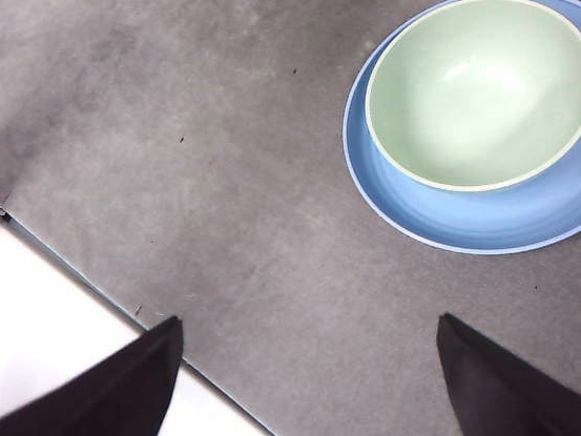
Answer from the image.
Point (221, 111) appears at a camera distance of 440 mm.
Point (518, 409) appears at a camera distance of 82 mm.
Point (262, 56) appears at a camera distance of 442 mm.
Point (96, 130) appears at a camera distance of 494 mm.
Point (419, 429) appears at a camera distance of 301 mm.
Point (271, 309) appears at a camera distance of 363 mm.
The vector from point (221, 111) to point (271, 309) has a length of 191 mm.
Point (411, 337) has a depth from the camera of 319 mm.
